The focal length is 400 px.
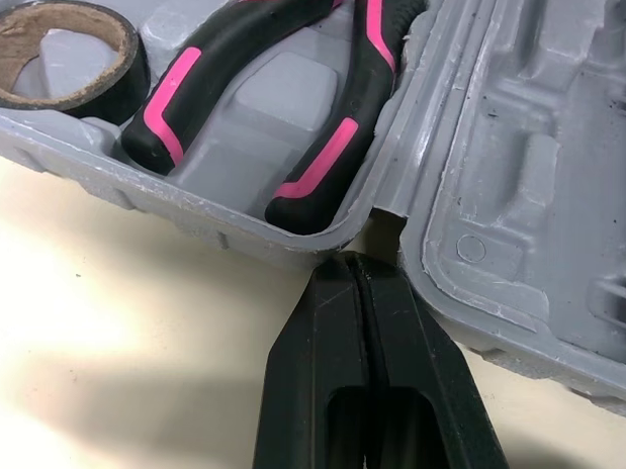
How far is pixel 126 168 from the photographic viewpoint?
88mm

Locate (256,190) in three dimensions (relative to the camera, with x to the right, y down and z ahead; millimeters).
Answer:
(-14, -11, 101)

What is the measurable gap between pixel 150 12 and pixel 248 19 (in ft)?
0.11

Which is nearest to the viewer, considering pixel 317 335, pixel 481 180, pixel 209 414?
pixel 317 335

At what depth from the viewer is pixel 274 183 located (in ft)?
0.33

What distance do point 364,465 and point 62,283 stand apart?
0.258ft

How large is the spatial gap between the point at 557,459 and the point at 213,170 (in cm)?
10.2

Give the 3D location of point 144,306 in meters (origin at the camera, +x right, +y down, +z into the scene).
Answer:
(-0.040, 0.017, 0.093)

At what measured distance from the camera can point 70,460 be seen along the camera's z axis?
0.257 ft

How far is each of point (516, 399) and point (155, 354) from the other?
0.08 meters

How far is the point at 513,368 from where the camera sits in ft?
0.28

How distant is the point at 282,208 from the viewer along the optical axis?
8.8cm

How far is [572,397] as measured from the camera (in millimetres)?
87

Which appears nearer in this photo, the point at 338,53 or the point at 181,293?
the point at 181,293

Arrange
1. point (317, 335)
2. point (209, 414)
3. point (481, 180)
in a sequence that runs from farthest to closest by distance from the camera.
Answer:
point (481, 180) > point (209, 414) > point (317, 335)

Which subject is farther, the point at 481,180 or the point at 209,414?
the point at 481,180

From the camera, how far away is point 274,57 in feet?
0.38

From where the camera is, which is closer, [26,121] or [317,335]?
[317,335]

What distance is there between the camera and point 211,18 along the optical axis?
10.8 cm

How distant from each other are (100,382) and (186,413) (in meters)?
0.02

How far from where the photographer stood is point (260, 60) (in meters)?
0.12

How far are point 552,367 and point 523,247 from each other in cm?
3.1

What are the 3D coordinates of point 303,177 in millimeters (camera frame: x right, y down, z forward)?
(-2, -13, 90)
